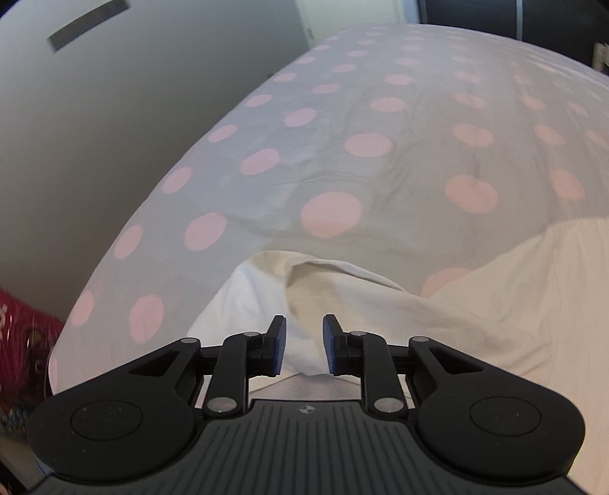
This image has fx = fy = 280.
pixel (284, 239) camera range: 34.1 cm
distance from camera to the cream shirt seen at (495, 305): 23.3 cm
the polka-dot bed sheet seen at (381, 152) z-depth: 39.6 cm
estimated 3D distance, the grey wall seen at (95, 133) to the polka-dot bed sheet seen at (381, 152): 123.5 cm
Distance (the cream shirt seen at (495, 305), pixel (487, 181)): 18.4 cm
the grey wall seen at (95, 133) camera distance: 92.2 cm
